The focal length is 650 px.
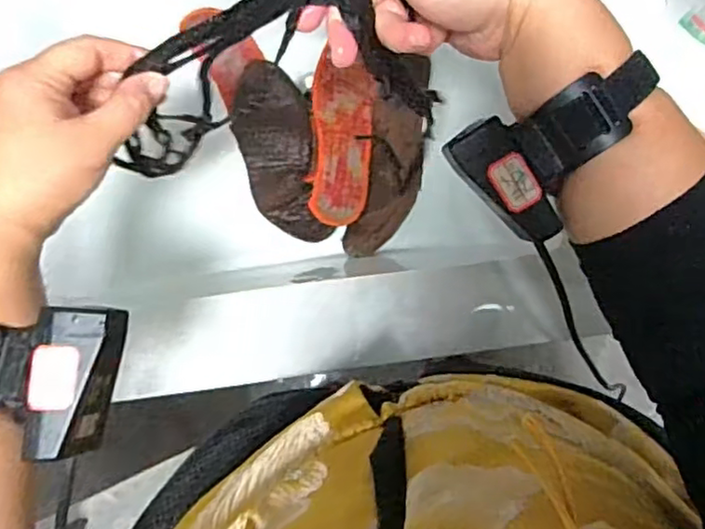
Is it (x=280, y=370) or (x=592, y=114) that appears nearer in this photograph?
(x=592, y=114)

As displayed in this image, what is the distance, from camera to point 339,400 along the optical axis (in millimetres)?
394

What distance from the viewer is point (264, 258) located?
694mm

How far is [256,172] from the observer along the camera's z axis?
717 mm

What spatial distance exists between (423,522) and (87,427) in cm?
17.3

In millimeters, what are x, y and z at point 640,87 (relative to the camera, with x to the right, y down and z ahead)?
(140, -86, 286)

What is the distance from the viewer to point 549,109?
0.300 meters

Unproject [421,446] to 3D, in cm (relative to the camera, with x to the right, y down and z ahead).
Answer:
(3.8, 8.9, 32.6)

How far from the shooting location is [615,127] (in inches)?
11.29

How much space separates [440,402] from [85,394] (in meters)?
0.176

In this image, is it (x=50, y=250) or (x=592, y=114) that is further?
(x=50, y=250)

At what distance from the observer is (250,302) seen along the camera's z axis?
0.584 meters

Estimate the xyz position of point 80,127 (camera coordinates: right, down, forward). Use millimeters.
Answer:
(-135, -74, 369)

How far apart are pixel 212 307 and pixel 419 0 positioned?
35.7 centimetres

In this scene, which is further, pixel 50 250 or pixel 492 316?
pixel 50 250

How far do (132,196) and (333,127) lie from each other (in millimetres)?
211

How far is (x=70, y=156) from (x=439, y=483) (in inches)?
9.78

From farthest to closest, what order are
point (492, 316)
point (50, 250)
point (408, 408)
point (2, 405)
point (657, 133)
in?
1. point (50, 250)
2. point (492, 316)
3. point (408, 408)
4. point (2, 405)
5. point (657, 133)

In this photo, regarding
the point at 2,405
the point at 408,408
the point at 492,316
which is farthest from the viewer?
the point at 492,316

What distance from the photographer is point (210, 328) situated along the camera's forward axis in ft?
1.905

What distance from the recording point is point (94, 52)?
1.255 feet

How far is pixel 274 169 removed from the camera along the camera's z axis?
717 millimetres

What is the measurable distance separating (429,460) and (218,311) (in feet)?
1.032
